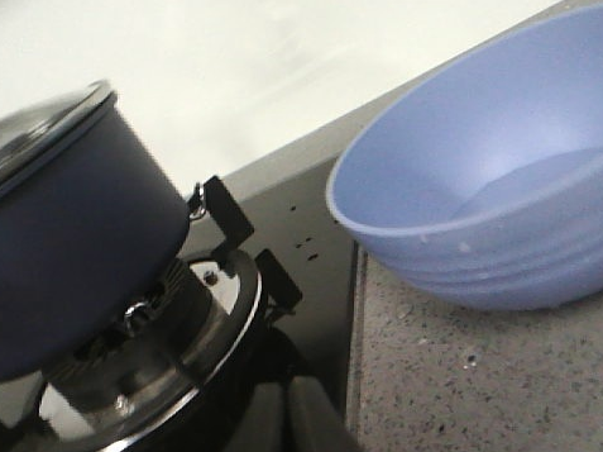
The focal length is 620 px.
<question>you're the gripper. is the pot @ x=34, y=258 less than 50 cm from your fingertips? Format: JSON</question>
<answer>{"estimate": true}</answer>
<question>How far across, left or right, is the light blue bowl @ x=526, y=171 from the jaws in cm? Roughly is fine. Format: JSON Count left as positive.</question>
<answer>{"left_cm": -12}</answer>
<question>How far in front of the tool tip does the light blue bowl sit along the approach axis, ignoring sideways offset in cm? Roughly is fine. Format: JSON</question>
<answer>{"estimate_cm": 20}</answer>
